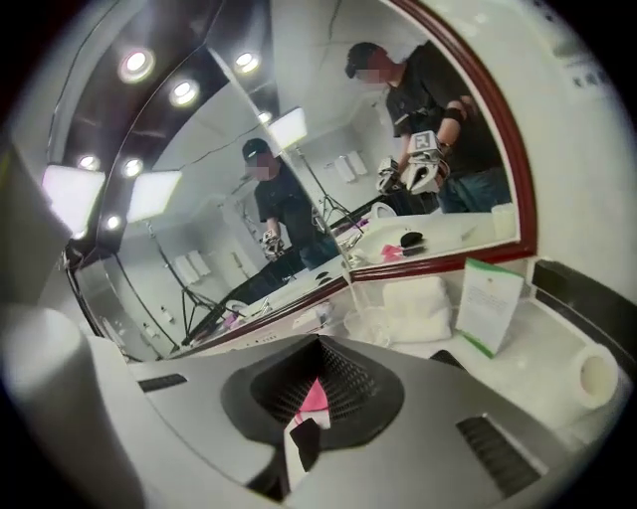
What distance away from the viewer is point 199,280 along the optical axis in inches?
63.15

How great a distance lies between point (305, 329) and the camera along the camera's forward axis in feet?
1.157

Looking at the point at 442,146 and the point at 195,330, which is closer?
the point at 442,146

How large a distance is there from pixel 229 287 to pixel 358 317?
7.190ft

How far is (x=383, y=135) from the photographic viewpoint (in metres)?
1.532

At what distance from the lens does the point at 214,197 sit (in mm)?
1730

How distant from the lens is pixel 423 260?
9.94 inches

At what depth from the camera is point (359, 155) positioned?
6.266ft

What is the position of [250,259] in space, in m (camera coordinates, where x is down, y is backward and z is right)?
(0.030, -1.937, -0.959)

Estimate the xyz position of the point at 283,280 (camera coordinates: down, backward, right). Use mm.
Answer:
(388, -2460, -629)

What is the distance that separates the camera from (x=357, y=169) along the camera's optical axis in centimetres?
196.1

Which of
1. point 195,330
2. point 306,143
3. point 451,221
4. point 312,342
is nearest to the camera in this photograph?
point 312,342

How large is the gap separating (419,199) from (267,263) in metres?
2.355

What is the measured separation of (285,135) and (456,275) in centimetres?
141.0

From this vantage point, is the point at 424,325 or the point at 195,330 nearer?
the point at 424,325

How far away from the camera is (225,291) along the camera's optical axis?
1.919 metres

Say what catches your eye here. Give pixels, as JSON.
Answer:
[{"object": "green-edged card", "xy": [488, 301]}]

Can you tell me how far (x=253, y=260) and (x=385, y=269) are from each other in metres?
1.990
